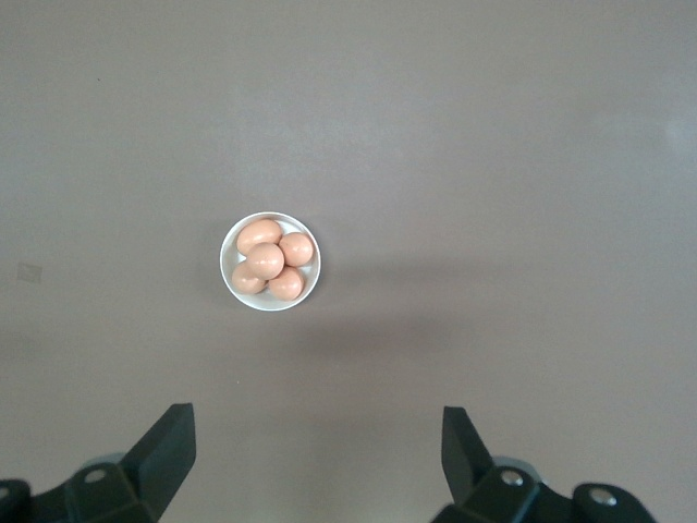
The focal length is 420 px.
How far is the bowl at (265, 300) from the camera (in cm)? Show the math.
True size ≈ 12.0 cm
Opposite edges: (270, 211), (270, 311)
Apparent size = 311 - 211 = 100 px
Distance = focal length * true size / apparent size = 420 * 12.0 / 100 = 50.4 cm
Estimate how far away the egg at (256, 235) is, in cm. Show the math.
True size ≈ 5.6 cm
Opposite edges: (236, 243), (280, 227)
Apparent size = sqrt((280 - 236)^2 + (243 - 227)^2) = 47 px
Distance = focal length * true size / apparent size = 420 * 5.6 / 47 = 50.0 cm
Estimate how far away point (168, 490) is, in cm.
12.7
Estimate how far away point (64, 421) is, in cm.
57.3
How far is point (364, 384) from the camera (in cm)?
57.6
